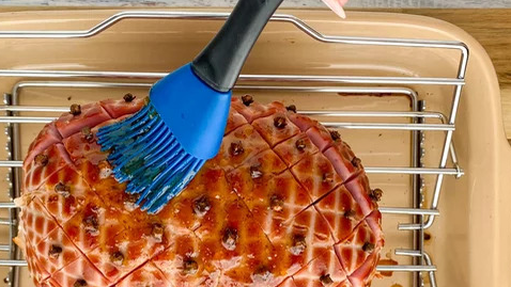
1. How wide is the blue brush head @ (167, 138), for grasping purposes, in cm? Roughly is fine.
Somewhere near 4 cm.
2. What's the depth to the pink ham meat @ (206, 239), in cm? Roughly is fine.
The depth is 55 cm.
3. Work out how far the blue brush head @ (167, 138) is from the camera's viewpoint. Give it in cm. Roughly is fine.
It's about 54 cm away.
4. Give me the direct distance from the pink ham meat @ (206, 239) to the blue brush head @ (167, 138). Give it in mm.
Estimated: 59 mm.
